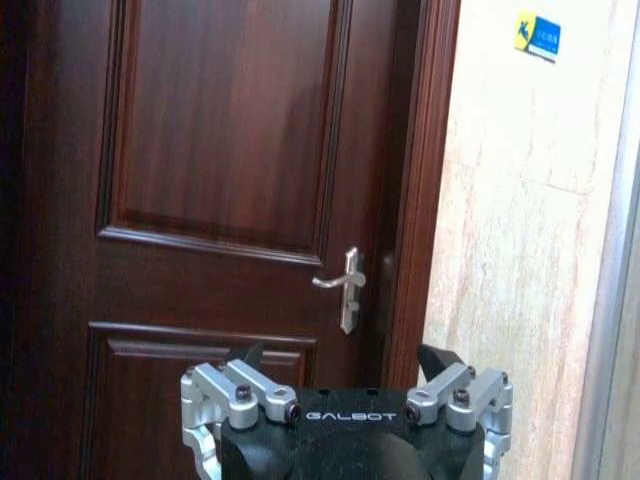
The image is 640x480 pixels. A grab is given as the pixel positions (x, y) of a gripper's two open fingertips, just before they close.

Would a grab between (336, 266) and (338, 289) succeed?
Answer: Yes

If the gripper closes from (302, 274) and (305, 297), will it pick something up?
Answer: No

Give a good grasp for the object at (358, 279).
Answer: [[335, 269], [336, 289]]

